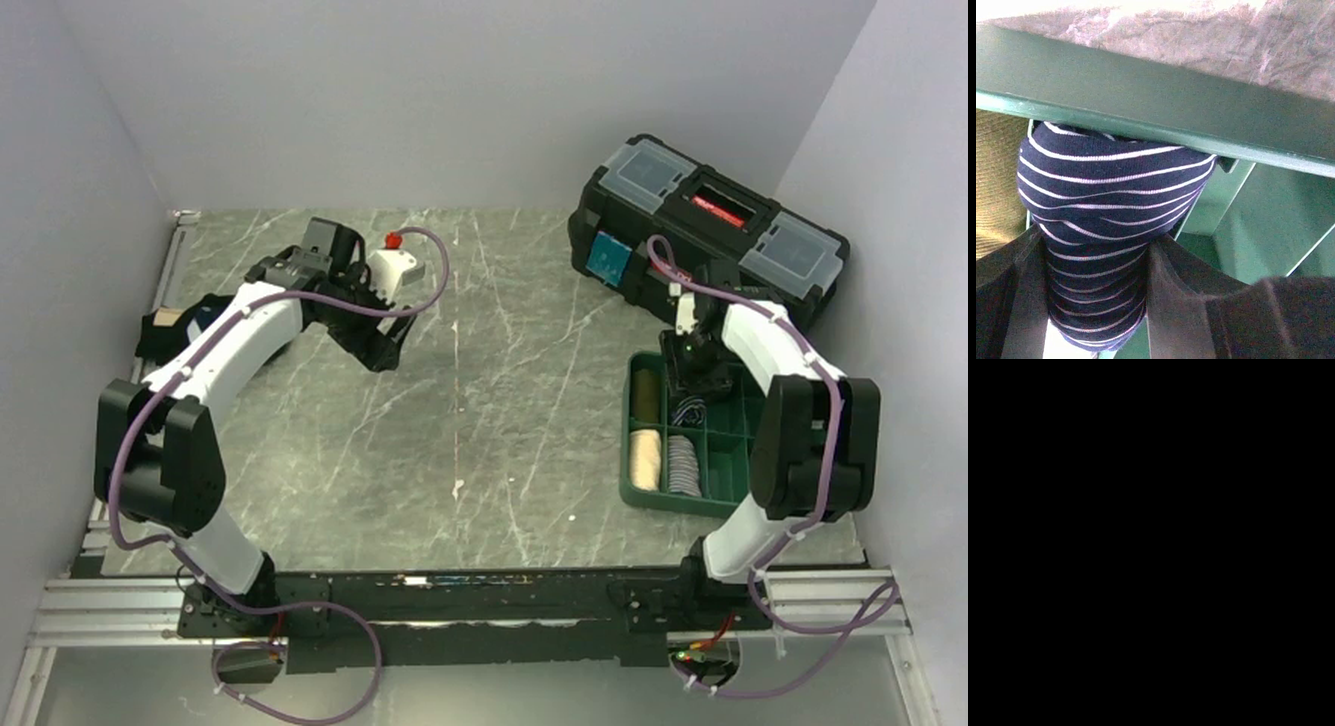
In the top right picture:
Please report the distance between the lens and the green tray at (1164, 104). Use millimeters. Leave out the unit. 100
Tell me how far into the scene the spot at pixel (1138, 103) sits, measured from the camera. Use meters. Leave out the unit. 0.096
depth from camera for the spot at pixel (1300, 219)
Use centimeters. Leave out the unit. 15.8
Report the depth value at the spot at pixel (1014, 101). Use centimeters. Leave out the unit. 7.3
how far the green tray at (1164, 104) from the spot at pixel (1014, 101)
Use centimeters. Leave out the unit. 4.5
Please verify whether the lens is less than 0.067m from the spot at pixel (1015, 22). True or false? False
